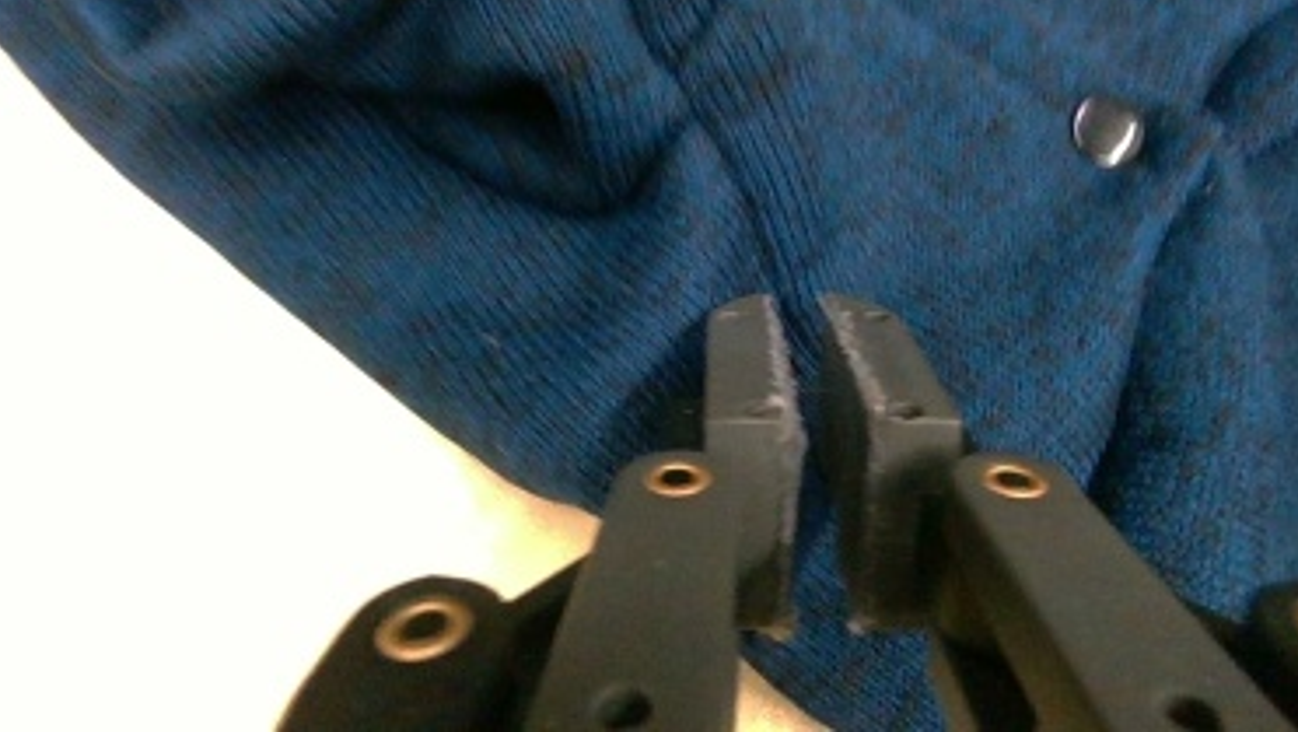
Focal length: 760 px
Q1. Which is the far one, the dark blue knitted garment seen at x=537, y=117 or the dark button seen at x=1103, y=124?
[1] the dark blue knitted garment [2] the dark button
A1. 2

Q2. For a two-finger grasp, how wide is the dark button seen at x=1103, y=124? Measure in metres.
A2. 0.011 m

